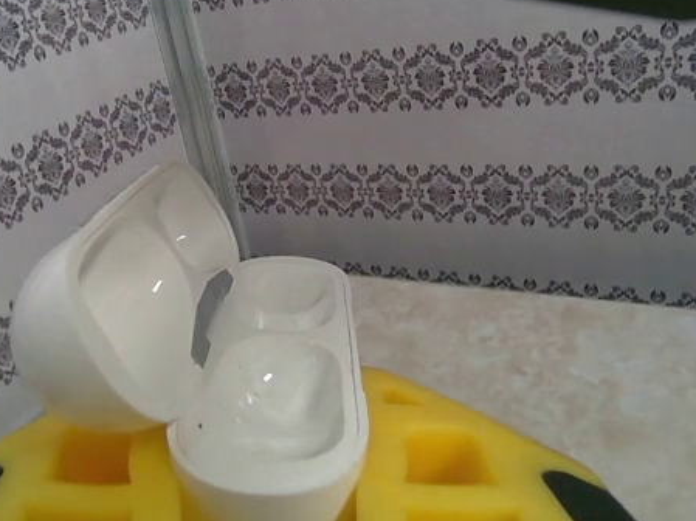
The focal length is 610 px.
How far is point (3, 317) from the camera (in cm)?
56.2
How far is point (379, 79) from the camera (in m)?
0.66
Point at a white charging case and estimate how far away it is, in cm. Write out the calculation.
Position in the image: (129, 338)
Endpoints: (69, 240), (360, 472)
Span in the image = √((360 − 69)² + (472 − 240)²) = 372 px
True span ≈ 3.7 cm
Depth = focal length × true span / span in the image = 610 × 3.7 / 372 = 6.1 cm
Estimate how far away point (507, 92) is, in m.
0.60
